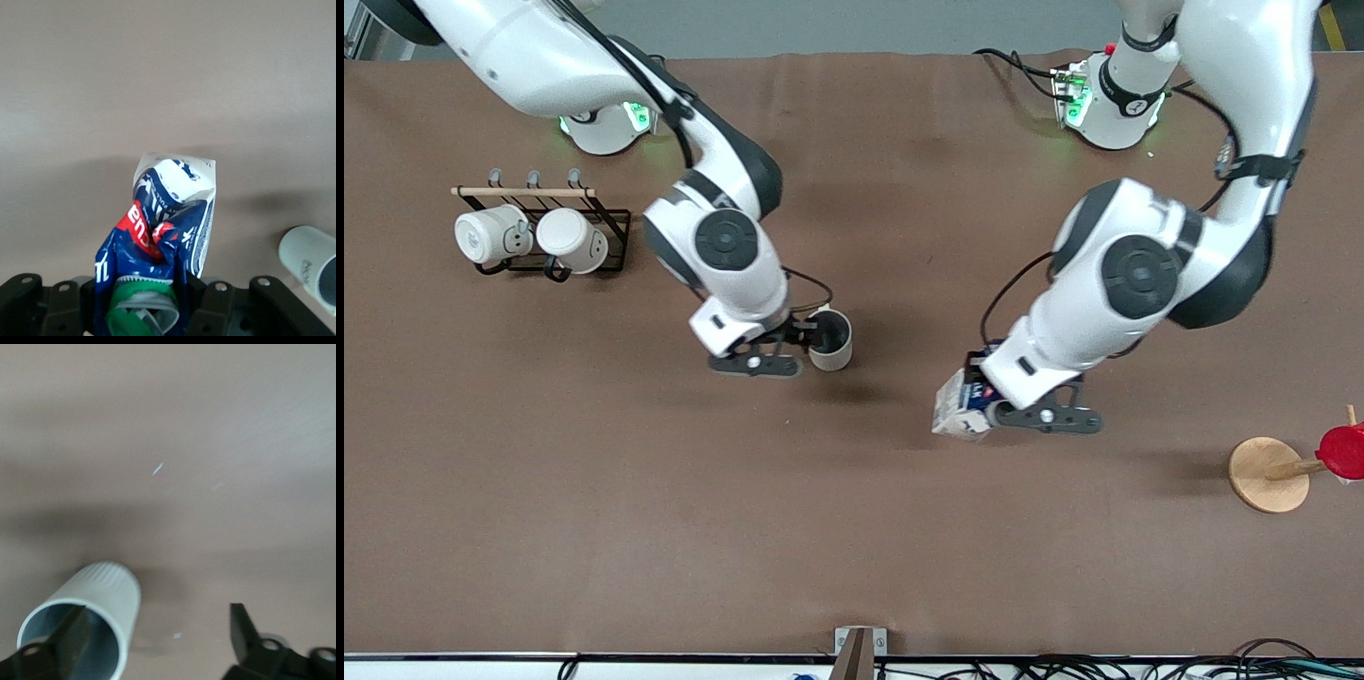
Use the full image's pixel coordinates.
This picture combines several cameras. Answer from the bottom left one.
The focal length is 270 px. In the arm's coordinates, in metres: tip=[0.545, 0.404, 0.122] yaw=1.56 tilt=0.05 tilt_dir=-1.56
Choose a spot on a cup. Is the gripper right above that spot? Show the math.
Cup: pixel (102, 600)
Going straight down, the gripper lands at: (171, 554)
Gap right in the picture ≈ -0.051 m
Gap up in the picture ≈ -0.016 m
Picture right, in the arm's axes = (cos(yaw), sin(yaw)) = (cos(1.56), sin(1.56)) = (0.011, 1.000)
Picture up, in the arm's axes = (-sin(yaw), cos(yaw)) = (-1.000, 0.011)
Move = gap right · picture right + gap up · picture up = -0.051 · (0.011, 1.000) + (-0.016) · (-1.000, 0.011) = (0.015, -0.051) m
Goal = tip + move = (0.545, 0.404) + (0.015, -0.051) = (0.560, 0.353) m
Length of the move = √(0.015² + (-0.051)²) = 0.053 m
Lined up (within 0.02 m)? 0.053 ≥ 0.02, so no
